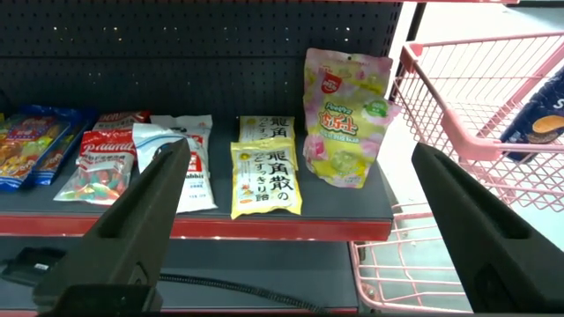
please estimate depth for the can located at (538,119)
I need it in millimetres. Roughly 467 mm from the viewpoint.
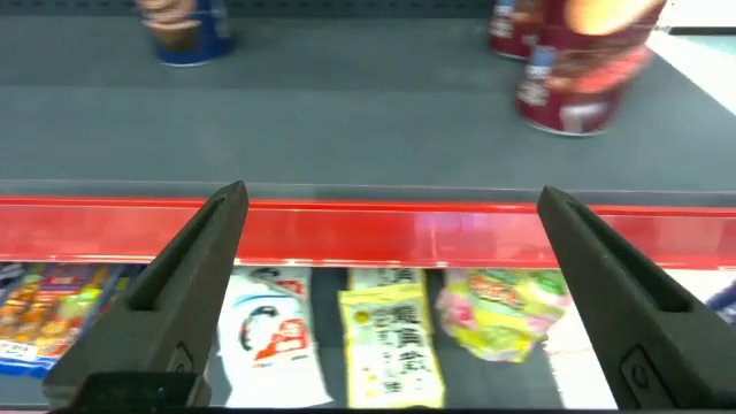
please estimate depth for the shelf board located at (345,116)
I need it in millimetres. Roughly 267 mm from the viewpoint.
